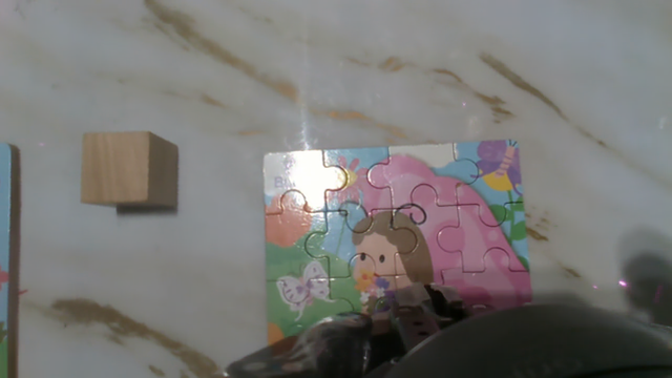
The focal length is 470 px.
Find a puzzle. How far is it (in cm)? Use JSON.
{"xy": [391, 216], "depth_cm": 22.0}
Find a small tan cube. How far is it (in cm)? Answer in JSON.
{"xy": [129, 159], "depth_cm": 20.0}
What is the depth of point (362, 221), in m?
0.220
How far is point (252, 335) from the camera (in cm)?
21.9
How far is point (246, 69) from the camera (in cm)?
23.3
